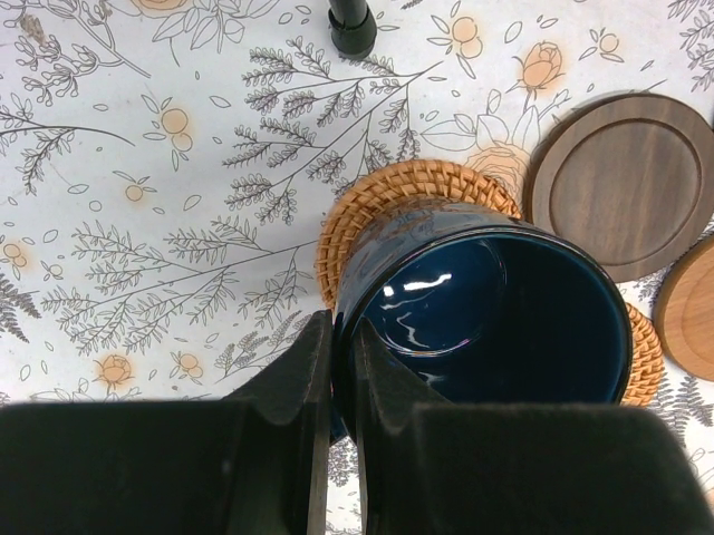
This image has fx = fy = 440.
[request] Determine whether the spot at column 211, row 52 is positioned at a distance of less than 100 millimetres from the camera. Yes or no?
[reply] No
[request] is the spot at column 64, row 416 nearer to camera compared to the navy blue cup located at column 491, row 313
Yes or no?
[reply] Yes
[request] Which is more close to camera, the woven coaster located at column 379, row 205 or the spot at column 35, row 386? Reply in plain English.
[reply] Measured from the camera, the closer of the woven coaster located at column 379, row 205 and the spot at column 35, row 386 is the woven coaster located at column 379, row 205.
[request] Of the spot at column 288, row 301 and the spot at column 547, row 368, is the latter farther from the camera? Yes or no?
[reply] No
